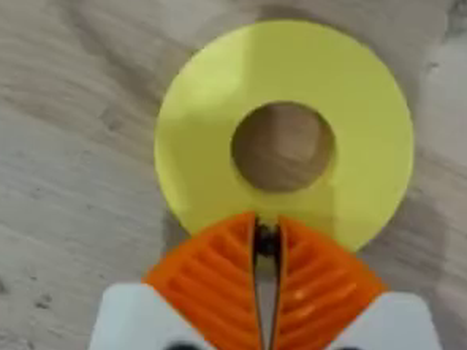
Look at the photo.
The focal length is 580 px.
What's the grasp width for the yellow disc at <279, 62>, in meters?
0.090 meters

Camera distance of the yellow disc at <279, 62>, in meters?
0.200 meters

